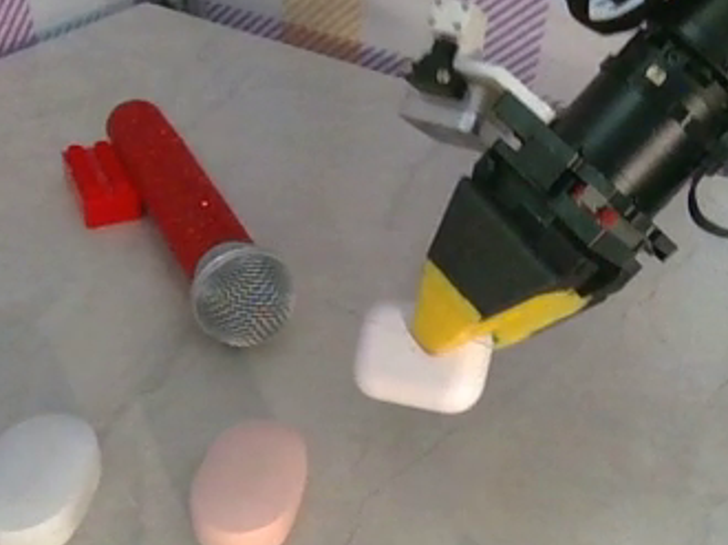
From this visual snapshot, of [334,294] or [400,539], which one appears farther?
[334,294]

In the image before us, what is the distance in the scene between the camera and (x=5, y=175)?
565mm

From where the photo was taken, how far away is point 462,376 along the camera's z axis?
0.363 meters

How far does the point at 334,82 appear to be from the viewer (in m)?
0.717

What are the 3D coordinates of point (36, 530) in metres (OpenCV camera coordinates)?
(-0.119, 0.094, 0.329)

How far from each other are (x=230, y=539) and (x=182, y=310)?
6.50 inches

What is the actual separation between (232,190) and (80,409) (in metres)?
0.203

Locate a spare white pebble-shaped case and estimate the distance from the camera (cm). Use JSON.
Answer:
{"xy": [34, 486], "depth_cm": 33.9}

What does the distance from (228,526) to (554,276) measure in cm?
15.3

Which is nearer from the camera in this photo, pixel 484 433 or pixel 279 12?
pixel 484 433

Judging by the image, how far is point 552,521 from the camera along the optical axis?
368 millimetres

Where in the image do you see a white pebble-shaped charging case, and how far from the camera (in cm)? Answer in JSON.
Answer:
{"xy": [418, 362], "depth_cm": 36.8}

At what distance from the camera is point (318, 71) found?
2.398ft

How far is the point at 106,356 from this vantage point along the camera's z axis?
436mm

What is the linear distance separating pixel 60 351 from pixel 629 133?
29.0cm

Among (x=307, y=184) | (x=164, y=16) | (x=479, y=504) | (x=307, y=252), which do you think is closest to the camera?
(x=479, y=504)

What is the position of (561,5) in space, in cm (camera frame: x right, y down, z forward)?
(16.6, -22.4, 71.2)

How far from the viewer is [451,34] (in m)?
0.361

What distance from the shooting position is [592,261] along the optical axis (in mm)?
325

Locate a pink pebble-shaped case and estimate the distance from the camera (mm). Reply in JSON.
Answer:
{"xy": [250, 490], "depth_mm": 343}
